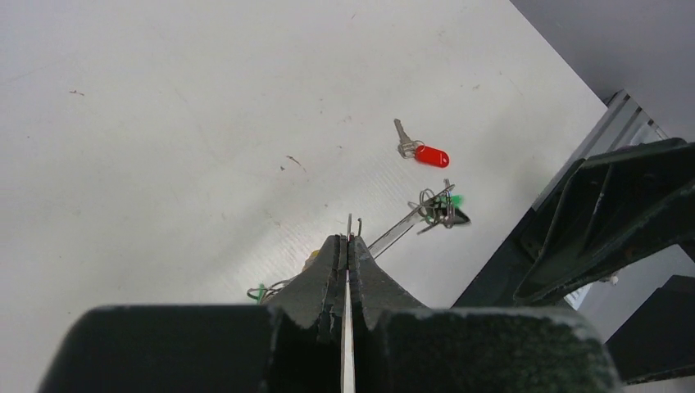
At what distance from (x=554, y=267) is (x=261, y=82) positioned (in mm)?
336

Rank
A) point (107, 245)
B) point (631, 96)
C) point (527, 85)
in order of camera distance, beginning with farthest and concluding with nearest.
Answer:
point (631, 96)
point (527, 85)
point (107, 245)

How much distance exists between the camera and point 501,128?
48.1 cm

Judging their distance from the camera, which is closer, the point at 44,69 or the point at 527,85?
the point at 44,69

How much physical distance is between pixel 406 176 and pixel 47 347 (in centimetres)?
35.4

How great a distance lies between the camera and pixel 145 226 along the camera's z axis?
1.015ft

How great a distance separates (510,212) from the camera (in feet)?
1.452

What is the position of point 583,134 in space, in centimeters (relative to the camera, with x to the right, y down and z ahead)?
(35.0, -9.9, 53.1)

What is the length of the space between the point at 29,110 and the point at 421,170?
38.4 centimetres

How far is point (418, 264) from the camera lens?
1.251 ft

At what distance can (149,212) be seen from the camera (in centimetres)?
31.4

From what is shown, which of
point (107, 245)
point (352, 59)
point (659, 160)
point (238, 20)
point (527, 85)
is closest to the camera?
point (659, 160)

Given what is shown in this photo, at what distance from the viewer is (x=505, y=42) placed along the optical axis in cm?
53.8

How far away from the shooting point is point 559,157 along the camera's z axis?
49.9 centimetres

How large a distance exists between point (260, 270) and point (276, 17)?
0.976ft

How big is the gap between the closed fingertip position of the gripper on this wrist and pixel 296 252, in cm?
20.4

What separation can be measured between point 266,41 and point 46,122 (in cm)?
22.8

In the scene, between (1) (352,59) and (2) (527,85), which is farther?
(2) (527,85)

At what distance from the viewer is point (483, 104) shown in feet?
1.588

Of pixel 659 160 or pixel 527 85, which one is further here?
pixel 527 85

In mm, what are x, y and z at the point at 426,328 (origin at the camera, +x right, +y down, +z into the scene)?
(7, 12, 33)

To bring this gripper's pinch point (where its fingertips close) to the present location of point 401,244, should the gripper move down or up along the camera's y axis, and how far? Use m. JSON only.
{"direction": "down", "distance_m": 0.029}

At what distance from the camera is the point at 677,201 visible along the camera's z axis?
0.138 meters

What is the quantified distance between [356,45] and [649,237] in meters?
0.389

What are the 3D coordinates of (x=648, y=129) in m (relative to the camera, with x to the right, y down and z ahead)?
(0.495, -0.118, 0.585)

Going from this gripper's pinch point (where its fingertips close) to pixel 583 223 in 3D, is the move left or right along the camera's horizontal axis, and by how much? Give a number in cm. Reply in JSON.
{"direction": "right", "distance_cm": 11.5}

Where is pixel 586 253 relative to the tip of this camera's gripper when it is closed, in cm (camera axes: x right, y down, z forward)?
(10.4, 0.5, 0.5)
